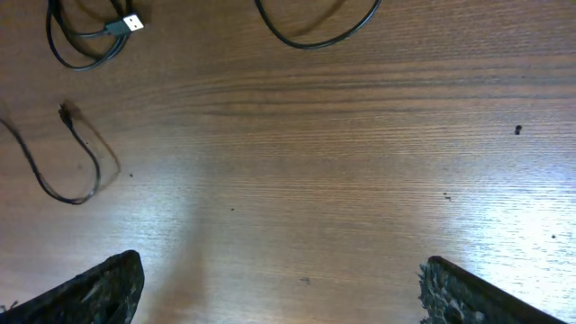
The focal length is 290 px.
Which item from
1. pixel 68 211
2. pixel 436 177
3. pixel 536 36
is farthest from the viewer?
pixel 68 211

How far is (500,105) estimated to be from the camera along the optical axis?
210 mm

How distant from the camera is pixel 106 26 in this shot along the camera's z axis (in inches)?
9.87

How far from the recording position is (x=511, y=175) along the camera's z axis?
0.224 metres

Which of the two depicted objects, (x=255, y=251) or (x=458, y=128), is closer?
(x=458, y=128)

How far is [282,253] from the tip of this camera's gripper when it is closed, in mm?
220

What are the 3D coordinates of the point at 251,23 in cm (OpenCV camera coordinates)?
(-2.7, -11.1, 23.4)

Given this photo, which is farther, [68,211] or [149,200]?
[68,211]

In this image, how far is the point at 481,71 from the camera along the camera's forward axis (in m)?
0.206

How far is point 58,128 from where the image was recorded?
1.063 ft

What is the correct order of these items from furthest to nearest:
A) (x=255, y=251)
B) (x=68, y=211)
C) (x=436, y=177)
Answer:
(x=68, y=211) → (x=255, y=251) → (x=436, y=177)

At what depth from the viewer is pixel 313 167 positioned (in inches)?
10.39

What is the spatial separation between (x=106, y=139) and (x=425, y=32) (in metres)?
0.318

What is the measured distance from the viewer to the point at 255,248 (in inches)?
12.31

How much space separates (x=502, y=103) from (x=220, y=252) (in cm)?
29.6

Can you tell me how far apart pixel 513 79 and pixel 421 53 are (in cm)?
6.5

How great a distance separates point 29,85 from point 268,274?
0.332 meters

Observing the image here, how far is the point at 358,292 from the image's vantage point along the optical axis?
29.8 cm

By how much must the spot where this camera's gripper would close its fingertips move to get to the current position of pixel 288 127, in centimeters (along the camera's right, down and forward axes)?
(0.3, -6.5, 16.2)

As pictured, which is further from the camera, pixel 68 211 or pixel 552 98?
pixel 68 211

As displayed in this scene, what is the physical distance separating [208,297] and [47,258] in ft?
0.836

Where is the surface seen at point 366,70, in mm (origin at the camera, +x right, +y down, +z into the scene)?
(63, -70, 225)

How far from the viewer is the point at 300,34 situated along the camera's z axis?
0.228m

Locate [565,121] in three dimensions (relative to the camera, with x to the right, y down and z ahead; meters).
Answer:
(0.197, -0.028, 0.204)

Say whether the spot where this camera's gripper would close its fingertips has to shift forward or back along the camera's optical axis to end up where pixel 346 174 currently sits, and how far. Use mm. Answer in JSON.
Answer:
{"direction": "forward", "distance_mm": 164}

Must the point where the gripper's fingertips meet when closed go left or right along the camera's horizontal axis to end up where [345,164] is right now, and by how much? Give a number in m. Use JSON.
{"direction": "right", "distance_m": 0.052}

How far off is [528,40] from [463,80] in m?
0.043
